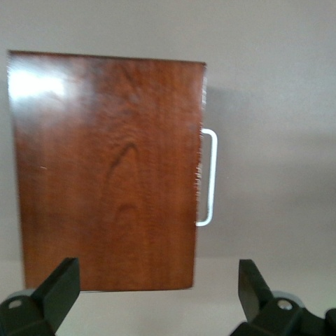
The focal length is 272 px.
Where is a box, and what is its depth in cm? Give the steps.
Pixel: (108, 168)
Edges: (94, 290), (107, 57)
Span in pixels = √((107 − 94)² + (290 − 57)²) = 233 px
Real span ≈ 34.1 cm
Depth = focal length × real span ÷ span in pixels = 272 × 34.1 ÷ 233 = 39.8 cm
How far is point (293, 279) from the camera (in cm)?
68.7
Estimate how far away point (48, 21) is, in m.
0.531
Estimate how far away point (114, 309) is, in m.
0.654
